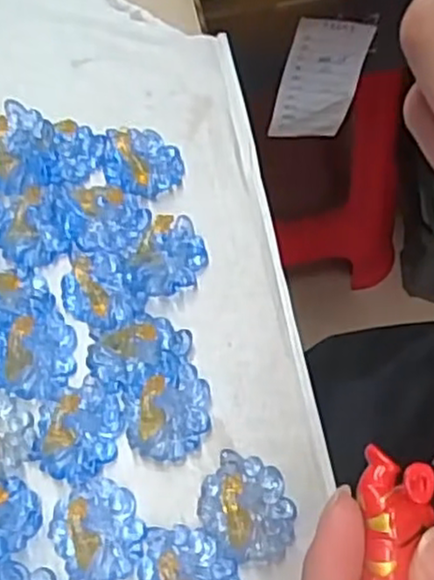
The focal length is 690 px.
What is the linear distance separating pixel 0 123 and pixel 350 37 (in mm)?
397

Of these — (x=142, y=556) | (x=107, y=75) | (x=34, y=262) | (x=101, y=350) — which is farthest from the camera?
(x=107, y=75)

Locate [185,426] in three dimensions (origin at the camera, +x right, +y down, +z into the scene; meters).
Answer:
(-0.011, 0.048, 0.241)

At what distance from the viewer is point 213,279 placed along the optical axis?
10.82 inches

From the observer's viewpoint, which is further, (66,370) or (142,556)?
(66,370)

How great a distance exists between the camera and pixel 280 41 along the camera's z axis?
1.915 feet

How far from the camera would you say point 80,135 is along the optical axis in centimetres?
31.5

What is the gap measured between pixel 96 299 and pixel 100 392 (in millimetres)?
38

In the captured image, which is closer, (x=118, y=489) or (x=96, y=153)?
(x=118, y=489)

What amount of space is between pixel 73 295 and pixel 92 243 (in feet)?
0.08

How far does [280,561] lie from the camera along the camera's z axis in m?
0.22

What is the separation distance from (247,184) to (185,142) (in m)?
0.04

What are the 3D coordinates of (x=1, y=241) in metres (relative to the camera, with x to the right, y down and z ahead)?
(-0.087, -0.018, 0.285)

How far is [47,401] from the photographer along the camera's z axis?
0.25 meters

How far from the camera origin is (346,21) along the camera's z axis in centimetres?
60.2

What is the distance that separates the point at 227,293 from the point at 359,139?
654 mm

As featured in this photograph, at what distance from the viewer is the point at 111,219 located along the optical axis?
0.949 feet

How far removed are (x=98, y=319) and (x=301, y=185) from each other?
68.5 centimetres

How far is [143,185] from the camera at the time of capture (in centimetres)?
29.8

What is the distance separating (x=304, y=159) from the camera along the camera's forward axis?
2.914 ft

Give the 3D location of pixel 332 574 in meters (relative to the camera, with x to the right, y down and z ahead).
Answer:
(0.024, 0.059, 0.137)

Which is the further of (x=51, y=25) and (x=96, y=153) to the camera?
(x=51, y=25)

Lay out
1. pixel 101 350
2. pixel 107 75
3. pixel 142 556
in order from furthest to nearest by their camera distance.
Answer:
pixel 107 75, pixel 101 350, pixel 142 556
